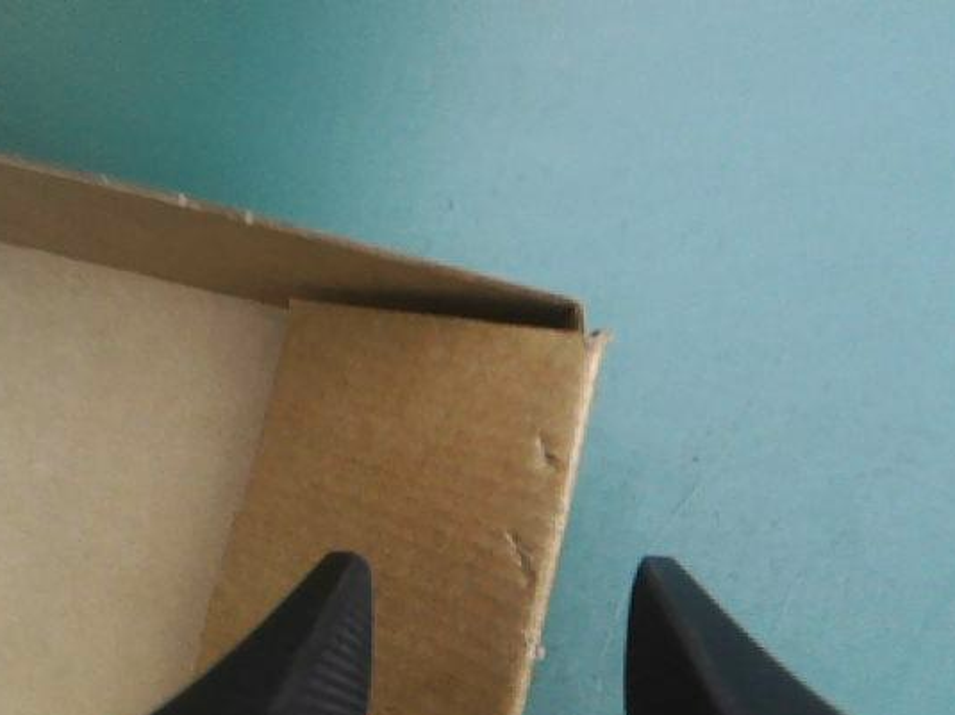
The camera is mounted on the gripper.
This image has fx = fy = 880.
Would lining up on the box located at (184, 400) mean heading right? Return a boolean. False
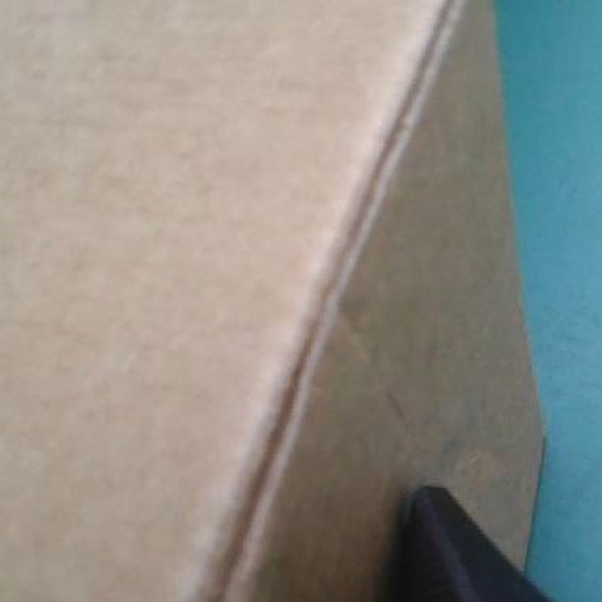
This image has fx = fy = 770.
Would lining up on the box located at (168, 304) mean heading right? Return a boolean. False
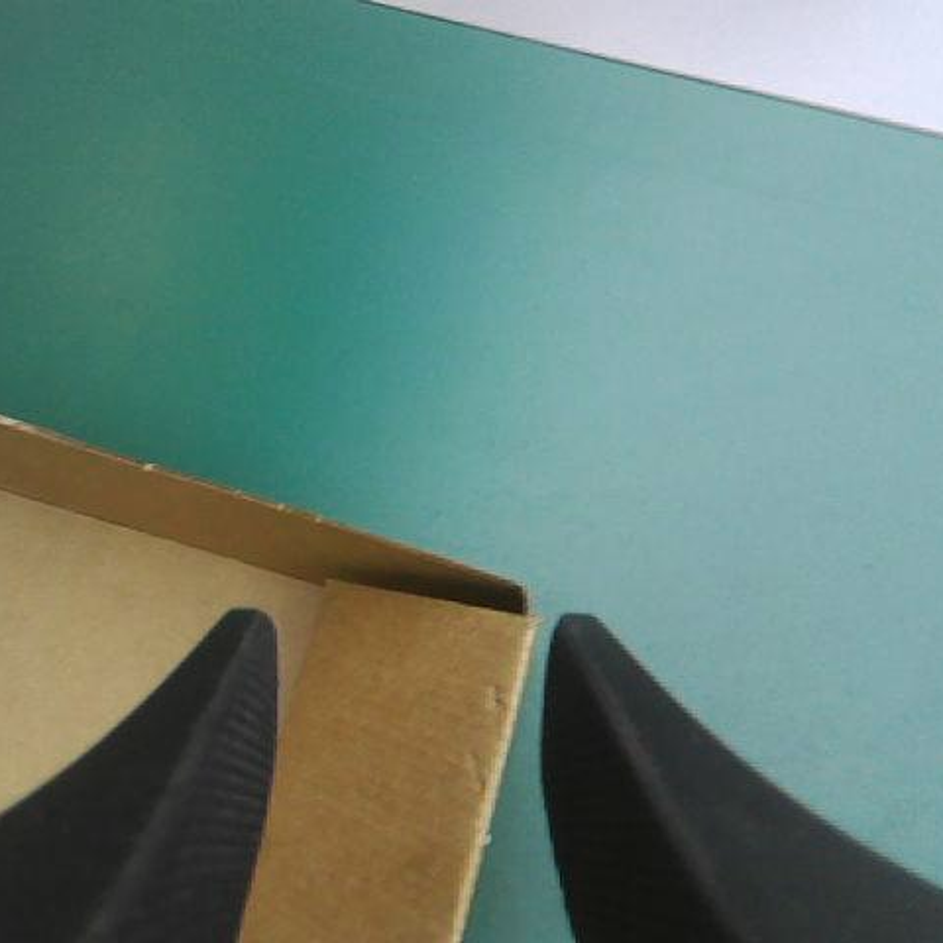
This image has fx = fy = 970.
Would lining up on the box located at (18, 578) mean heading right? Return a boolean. False
